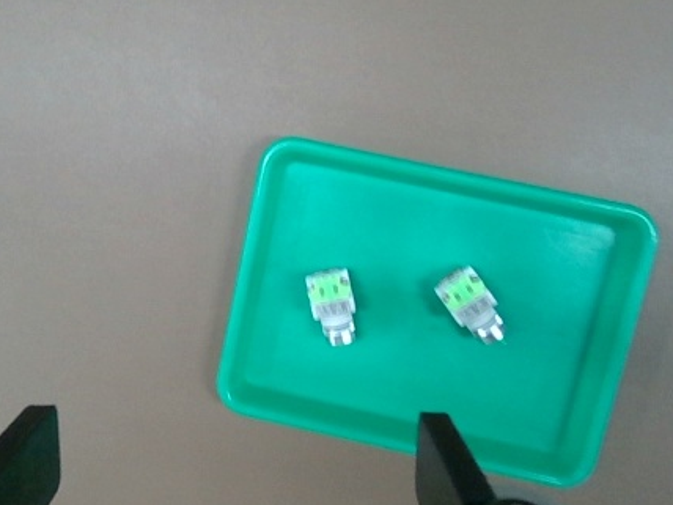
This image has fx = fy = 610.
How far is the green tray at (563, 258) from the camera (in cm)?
52.0
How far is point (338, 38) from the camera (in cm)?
52.9
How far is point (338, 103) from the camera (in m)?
0.535
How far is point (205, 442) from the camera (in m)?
0.580
